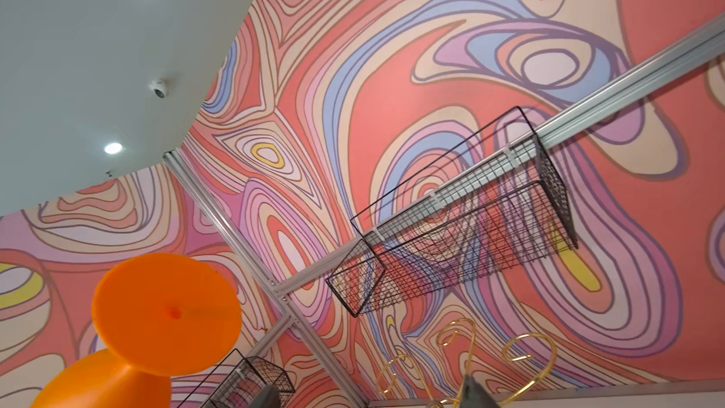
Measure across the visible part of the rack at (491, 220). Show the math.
Actual size: about 24.6 cm
Opposite edges: (424, 166), (460, 282)
Apparent size = sqrt((460 - 424)^2 + (282 - 166)^2) = 121 px
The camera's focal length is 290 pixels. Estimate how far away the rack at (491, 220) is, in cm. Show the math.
Depth = focal length * actual size / apparent size = 290 * 24.6 / 121 = 59.0 cm
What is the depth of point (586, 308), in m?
0.530
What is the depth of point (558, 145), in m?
0.444
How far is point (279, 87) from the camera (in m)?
0.638
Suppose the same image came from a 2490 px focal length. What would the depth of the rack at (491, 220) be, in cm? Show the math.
Depth = focal length * actual size / apparent size = 2490 * 24.6 / 121 = 506.2 cm
